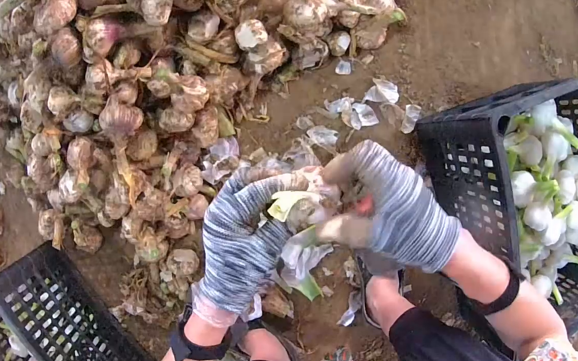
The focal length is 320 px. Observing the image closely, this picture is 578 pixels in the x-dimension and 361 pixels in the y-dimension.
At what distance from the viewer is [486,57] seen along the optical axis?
511 mm

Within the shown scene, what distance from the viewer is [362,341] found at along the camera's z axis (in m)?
0.571

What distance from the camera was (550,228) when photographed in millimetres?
372

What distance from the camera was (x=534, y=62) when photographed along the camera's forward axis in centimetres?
50.5

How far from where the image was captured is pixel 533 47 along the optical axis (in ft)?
1.666

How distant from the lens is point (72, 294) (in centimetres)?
48.3

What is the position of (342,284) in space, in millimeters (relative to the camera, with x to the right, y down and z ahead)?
(98, 193, 558)

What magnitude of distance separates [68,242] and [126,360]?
26.5 cm

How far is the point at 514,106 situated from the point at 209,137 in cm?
40.9

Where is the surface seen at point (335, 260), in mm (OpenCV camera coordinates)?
(83, 144, 551)

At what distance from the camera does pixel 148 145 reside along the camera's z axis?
0.431 meters

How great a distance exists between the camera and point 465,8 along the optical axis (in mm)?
501

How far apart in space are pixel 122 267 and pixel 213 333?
376 mm

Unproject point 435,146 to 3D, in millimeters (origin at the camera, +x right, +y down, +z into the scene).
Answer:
(240, -57, 477)

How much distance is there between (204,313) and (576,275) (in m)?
0.714

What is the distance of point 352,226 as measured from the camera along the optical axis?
249 mm

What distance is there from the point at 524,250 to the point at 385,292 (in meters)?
0.255
